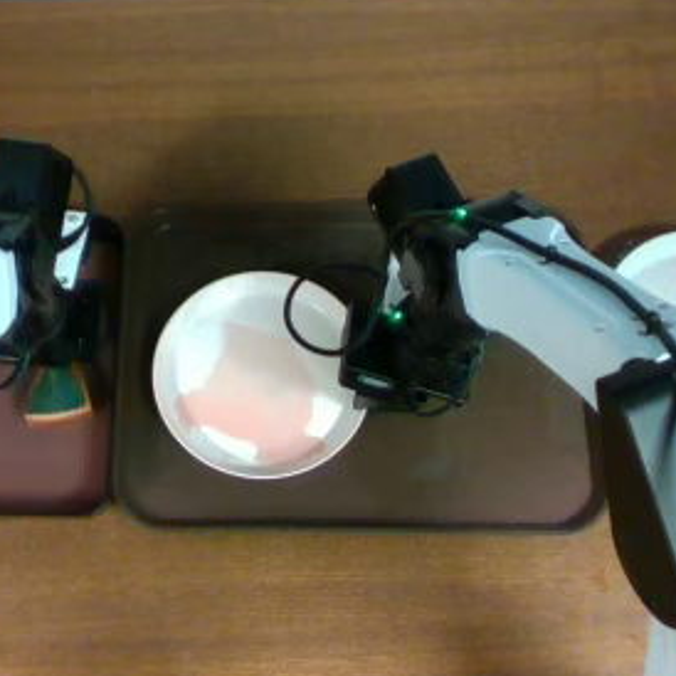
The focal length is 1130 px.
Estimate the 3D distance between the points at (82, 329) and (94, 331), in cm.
1.0
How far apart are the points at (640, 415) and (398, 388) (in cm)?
35.2
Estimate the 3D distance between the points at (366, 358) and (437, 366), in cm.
5.4
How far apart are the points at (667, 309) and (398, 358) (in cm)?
28.7
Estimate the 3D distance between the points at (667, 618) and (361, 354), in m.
0.351
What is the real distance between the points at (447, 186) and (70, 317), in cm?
29.5
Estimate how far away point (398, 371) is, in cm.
83.6
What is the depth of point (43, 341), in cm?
82.4
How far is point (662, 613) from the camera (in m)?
0.534
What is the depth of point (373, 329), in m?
0.856
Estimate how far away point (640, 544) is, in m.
0.531
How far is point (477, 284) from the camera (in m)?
0.669
